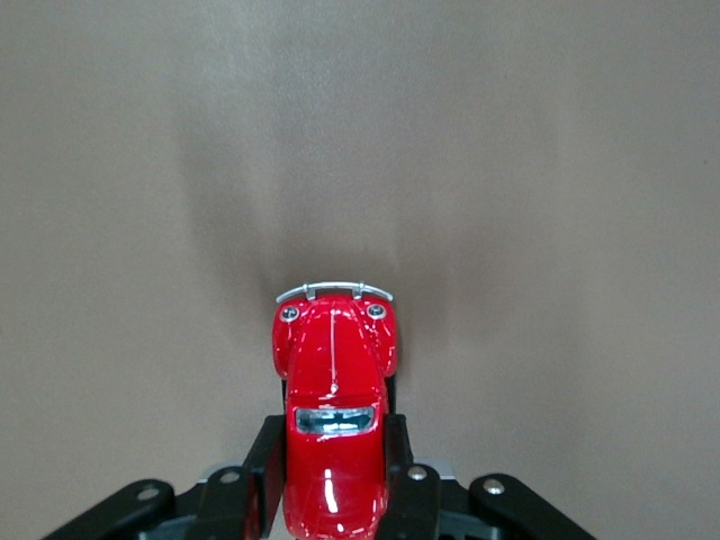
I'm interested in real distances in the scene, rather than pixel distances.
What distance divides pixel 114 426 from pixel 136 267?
66mm

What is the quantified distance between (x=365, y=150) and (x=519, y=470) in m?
0.143

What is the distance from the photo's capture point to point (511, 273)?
0.163 m

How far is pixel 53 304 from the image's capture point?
0.161 meters

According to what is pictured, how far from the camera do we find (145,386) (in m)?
0.168

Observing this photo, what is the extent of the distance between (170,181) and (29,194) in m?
0.050

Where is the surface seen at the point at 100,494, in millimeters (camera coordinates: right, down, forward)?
(-107, 89, 176)

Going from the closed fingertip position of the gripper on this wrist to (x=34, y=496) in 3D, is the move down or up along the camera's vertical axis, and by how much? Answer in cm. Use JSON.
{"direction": "down", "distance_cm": 2.7}

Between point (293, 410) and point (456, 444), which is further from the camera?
point (456, 444)

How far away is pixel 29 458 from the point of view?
6.76 inches

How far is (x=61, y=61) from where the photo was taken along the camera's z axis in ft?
0.476

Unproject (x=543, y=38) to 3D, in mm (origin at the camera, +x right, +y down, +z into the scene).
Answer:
(61, -80, 147)

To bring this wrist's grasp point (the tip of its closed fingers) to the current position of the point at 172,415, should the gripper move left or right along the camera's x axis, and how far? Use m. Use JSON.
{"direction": "left", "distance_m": 0.065}

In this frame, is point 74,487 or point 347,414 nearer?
point 347,414

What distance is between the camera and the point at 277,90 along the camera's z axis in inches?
5.86

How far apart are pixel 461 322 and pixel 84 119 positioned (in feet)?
0.499

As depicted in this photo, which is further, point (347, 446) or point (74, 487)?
point (74, 487)

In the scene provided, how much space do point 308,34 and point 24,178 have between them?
0.111 metres

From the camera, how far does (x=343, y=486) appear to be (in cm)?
13.9

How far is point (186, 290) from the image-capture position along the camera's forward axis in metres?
0.161

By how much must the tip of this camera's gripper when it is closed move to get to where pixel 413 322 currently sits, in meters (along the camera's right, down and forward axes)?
(0.029, -0.044, 0.001)

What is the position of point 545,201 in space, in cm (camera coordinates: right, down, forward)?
(6.6, -2.7, 15.8)

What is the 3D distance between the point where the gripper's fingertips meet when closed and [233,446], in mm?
43

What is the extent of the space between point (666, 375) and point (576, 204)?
7.9 cm

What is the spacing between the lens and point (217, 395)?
169mm
